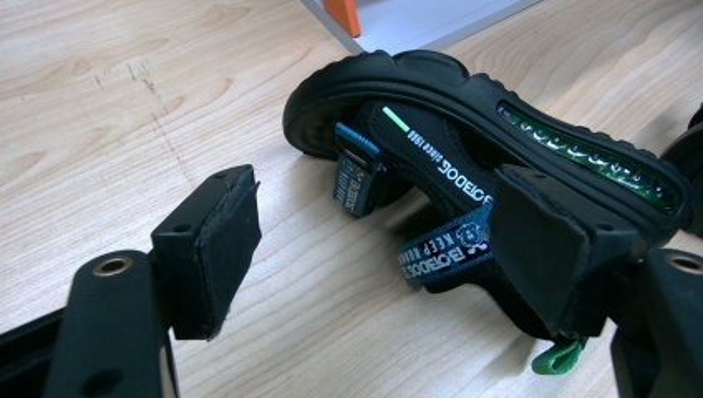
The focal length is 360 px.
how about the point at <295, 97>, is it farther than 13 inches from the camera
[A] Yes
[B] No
[B]
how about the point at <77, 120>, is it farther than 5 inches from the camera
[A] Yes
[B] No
[A]
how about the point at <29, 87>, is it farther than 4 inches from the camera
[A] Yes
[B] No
[A]
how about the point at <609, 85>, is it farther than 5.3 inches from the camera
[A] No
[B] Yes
[B]
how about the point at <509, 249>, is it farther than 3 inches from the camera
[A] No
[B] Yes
[B]
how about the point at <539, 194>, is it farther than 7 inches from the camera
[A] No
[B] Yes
[A]
